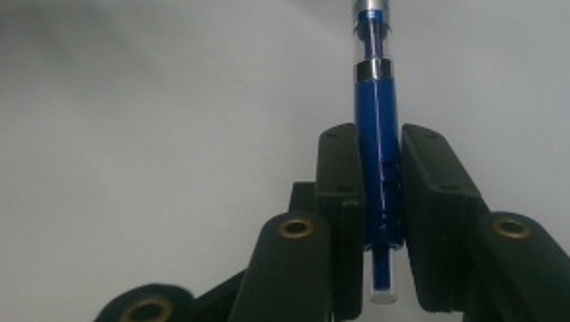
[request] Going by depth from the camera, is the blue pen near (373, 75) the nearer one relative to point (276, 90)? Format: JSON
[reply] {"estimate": true}
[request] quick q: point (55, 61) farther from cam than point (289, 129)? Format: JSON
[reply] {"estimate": true}
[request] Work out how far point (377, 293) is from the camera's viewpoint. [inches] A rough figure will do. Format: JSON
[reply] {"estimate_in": 3}
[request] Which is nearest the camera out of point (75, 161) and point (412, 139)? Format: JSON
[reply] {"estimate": "point (412, 139)"}
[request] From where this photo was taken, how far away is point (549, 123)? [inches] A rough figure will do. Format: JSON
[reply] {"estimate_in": 6}
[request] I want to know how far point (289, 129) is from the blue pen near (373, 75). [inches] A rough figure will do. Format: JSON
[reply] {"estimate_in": 3}
